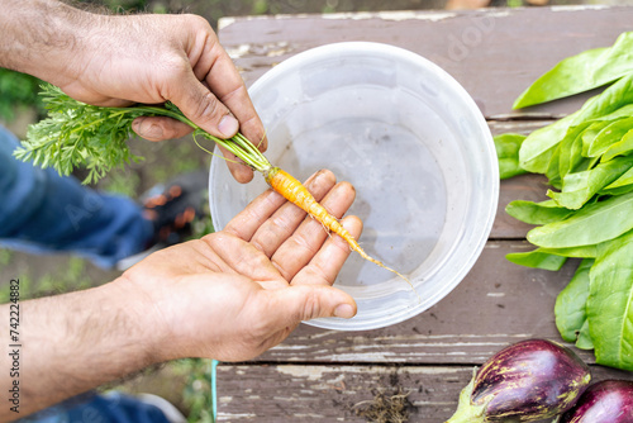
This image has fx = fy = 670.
The plastic container — how wide is it in reality? Reply in plain English. Probably around 24.3 centimeters.
In this picture, how far from the camera is the orange carrot near 317,210? Reply in plain English. 53.1 centimeters or so.
Please tell me how long the orange carrot near 317,210 is. Reply in plain English. 15.3 centimeters.
Work out how far the plastic container is from the camera's viewpoint. Reply in plain English. The depth is 58.9 centimeters.
